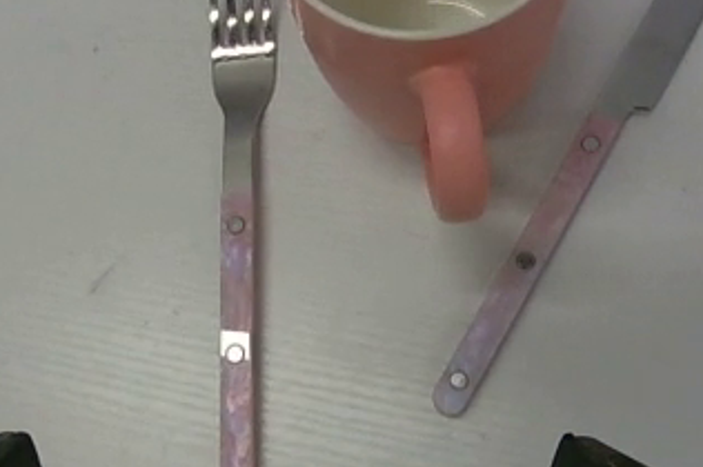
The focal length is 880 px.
If someone blew on the mug handle from the side facing the middle of the photo, which way would it drift in the image, left or right?
right
Where would the mug handle land, top or bottom, once the image is given a quarter-turn counterclockwise?
top
